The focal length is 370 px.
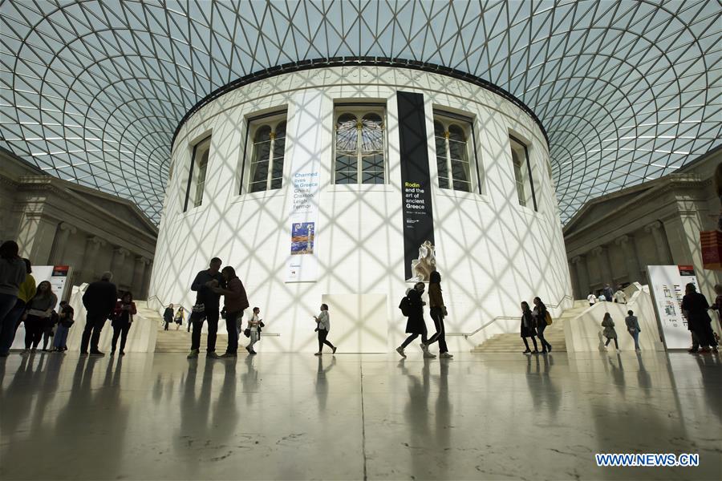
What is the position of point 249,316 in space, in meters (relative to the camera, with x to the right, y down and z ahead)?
(-5.72, 3.87, 19.06)

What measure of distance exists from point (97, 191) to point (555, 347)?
46392mm

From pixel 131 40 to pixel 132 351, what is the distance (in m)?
21.9

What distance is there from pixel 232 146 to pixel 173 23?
8652 mm

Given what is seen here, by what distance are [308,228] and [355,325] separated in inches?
223

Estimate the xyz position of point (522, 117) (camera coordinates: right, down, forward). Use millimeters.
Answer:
(11957, -9109, 27594)

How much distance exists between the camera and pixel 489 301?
19.7 meters

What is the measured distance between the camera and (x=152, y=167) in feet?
134

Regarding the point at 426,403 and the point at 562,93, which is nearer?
the point at 426,403

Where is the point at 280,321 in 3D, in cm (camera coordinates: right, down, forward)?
(-400, 404, 1852)

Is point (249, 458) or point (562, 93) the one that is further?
point (562, 93)

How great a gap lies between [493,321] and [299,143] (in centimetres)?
1452

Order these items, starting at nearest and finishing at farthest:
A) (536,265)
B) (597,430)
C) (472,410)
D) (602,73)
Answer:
1. (597,430)
2. (472,410)
3. (536,265)
4. (602,73)

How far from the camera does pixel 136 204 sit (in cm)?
4722

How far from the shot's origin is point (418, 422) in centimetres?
186

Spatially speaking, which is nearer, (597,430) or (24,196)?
(597,430)

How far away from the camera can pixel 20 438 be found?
145 cm

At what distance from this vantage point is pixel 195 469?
3.76 feet

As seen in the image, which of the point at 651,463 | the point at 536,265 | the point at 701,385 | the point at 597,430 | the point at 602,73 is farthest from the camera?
the point at 602,73

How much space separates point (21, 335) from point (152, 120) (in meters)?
21.4

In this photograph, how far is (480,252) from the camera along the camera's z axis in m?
20.6

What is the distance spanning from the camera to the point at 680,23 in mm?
24734

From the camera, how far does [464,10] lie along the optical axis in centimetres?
2291
